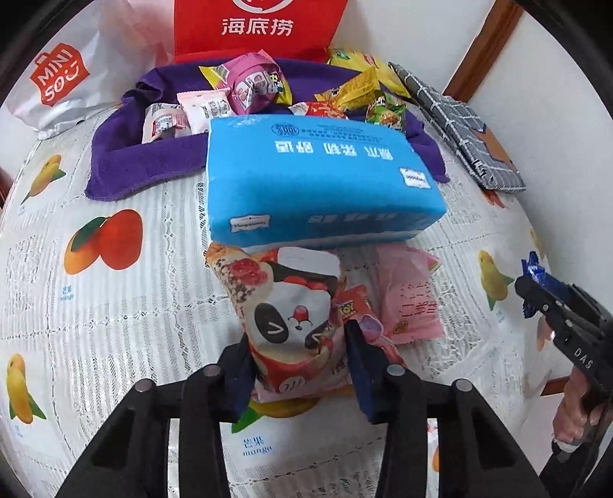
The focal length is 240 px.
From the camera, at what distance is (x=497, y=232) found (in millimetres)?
245

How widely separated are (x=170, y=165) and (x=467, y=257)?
0.960ft

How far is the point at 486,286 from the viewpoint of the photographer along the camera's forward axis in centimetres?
19.8

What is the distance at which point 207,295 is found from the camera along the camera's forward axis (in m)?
0.139

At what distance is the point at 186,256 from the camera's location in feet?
0.476

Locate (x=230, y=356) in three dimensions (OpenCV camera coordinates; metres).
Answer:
(-0.029, 0.036, 0.087)

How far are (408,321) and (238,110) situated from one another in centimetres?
23.6

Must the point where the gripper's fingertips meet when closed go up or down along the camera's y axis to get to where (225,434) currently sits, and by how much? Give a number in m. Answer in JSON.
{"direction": "down", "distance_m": 0.061}

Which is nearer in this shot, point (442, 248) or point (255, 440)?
point (255, 440)

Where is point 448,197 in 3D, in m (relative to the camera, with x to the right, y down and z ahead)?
(0.177, -0.085, 0.239)

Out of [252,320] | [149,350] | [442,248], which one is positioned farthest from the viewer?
[442,248]

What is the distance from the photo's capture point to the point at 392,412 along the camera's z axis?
6.0 cm

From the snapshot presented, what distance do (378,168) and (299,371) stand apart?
0.121 m

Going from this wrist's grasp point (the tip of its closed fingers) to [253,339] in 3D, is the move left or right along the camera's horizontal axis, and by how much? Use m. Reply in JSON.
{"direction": "left", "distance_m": 0.019}

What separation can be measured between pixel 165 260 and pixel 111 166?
0.307 feet

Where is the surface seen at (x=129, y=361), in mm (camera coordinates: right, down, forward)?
(-109, 59, 110)

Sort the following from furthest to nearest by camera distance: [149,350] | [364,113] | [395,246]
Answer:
1. [364,113]
2. [395,246]
3. [149,350]

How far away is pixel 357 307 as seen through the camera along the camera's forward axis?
0.461 feet

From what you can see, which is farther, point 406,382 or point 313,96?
point 313,96

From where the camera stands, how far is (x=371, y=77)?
0.214m

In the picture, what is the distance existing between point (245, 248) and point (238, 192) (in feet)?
0.114

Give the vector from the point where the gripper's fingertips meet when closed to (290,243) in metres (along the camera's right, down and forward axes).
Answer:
(-0.007, -0.048, 0.007)

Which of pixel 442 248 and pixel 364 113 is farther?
pixel 364 113

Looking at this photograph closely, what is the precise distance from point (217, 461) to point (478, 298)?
24.7 cm

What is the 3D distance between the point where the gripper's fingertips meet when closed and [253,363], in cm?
4.3

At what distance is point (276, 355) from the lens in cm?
8.9

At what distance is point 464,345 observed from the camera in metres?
0.161
